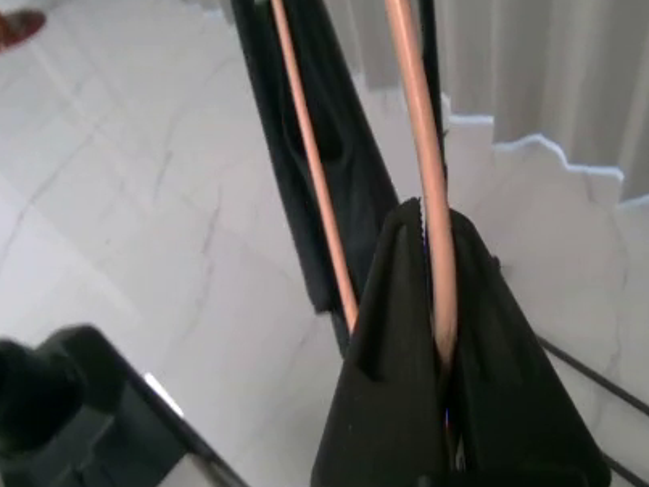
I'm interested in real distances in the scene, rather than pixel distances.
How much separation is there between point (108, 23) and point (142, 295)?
1.742 m

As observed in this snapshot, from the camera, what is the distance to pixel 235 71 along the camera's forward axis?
7.074 feet

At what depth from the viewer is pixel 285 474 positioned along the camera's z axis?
45.54 inches

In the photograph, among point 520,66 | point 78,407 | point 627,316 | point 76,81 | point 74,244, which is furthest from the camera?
point 76,81

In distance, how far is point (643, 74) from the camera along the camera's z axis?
1.132 metres

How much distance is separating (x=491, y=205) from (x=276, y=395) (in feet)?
2.593

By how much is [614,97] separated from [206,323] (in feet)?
4.009

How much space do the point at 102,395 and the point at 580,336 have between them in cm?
105.3

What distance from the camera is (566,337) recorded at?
1.183 meters

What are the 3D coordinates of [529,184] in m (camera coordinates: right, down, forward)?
(0.607, -0.175, 1.475)

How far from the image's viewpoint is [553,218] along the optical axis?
1.383 meters

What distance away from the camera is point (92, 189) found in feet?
6.248

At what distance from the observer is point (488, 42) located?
1.440 m

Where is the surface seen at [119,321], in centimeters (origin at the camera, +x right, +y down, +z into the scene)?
(-56.6, 21.8, 152.4)

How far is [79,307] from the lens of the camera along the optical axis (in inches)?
62.66

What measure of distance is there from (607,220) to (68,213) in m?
1.716

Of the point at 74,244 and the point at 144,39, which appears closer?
the point at 74,244

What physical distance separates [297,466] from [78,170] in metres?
1.405

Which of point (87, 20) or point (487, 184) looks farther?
point (87, 20)

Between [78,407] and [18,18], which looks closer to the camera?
[78,407]

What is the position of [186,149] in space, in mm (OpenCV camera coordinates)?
(-492, -342, 1929)

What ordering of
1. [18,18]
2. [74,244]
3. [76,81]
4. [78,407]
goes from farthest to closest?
[18,18], [76,81], [74,244], [78,407]

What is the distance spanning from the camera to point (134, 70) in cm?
233.3
